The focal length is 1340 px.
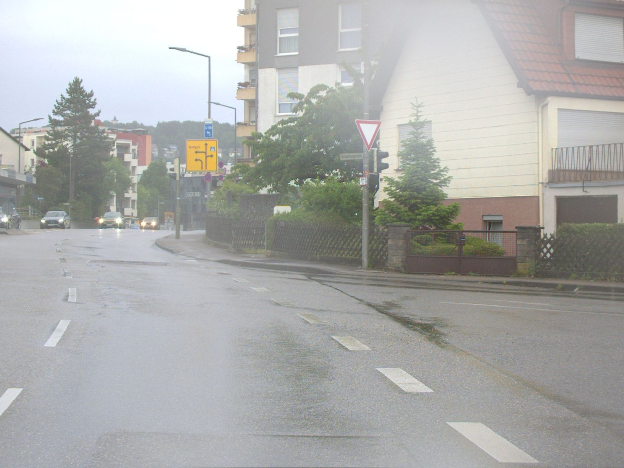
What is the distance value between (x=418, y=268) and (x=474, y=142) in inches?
221

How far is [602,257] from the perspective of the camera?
2877 centimetres

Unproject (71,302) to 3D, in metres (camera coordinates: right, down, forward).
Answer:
(-3.50, 0.99, 19.34)

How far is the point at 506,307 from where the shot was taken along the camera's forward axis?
66.8 feet

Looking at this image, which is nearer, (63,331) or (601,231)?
(63,331)

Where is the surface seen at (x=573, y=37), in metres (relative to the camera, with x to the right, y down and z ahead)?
(6.57, -4.92, 33.77)

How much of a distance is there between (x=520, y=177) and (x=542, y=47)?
327 cm

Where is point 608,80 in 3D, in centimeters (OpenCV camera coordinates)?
(745, -382, 3365)

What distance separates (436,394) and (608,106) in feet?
77.6

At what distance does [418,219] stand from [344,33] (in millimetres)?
32413

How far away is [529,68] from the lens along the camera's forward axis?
3271 cm

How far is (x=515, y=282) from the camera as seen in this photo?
27.2 metres

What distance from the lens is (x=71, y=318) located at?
16.6 m

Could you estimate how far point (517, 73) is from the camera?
33.8 meters

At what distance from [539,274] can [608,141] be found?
6065 millimetres

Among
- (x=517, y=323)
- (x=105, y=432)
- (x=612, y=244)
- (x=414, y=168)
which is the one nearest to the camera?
(x=105, y=432)

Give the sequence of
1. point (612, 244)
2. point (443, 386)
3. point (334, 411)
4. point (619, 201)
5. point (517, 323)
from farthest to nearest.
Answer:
point (619, 201) > point (612, 244) > point (517, 323) > point (443, 386) > point (334, 411)

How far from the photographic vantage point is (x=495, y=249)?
31.9 meters

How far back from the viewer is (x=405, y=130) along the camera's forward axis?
126ft

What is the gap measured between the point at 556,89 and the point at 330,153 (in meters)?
11.4

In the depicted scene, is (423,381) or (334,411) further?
(423,381)

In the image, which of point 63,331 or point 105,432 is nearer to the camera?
point 105,432

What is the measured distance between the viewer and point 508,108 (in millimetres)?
34132
